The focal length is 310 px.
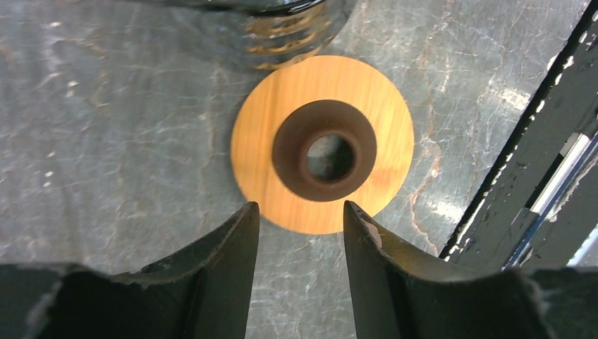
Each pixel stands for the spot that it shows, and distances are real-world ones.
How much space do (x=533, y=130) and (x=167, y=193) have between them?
0.886ft

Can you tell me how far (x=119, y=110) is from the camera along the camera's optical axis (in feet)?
0.60

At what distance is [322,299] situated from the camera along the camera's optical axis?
0.832 ft

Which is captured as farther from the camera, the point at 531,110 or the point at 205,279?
the point at 531,110

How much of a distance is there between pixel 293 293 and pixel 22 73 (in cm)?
22.9

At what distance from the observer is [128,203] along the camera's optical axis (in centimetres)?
20.4

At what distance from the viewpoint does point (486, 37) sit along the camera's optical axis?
7.85 inches

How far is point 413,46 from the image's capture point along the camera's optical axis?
0.641 ft

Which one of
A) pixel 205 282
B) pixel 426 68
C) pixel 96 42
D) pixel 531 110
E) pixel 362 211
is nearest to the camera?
pixel 205 282

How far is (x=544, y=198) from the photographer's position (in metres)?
0.25

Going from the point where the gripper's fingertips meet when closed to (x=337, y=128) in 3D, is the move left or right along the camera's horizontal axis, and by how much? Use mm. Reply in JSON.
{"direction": "right", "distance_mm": 23}

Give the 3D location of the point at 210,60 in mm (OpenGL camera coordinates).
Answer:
(-56, 66, -182)

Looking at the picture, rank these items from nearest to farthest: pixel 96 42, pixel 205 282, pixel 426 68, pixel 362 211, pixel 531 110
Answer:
pixel 205 282 → pixel 362 211 → pixel 96 42 → pixel 426 68 → pixel 531 110

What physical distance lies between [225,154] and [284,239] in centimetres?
7.8

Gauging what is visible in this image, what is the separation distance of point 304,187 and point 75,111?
0.483 feet

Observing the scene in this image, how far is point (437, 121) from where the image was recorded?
21.4 cm

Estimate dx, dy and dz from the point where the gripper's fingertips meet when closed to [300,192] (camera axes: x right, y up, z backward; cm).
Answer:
(-0.1, 0.4, -5.5)

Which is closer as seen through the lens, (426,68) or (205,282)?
(205,282)

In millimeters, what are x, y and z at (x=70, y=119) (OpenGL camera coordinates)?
(-141, 31, -183)

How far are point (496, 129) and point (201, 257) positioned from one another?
0.23 meters

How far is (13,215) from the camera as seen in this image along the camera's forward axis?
0.20 meters

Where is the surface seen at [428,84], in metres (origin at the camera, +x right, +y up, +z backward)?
(0.084, 0.058, -0.205)

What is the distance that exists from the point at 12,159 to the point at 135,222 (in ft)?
0.26

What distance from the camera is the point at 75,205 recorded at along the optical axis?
0.20m

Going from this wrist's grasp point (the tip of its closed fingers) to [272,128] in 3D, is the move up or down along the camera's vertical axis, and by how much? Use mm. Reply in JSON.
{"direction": "up", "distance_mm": 45}

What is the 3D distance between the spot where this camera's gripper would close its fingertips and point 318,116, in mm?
65
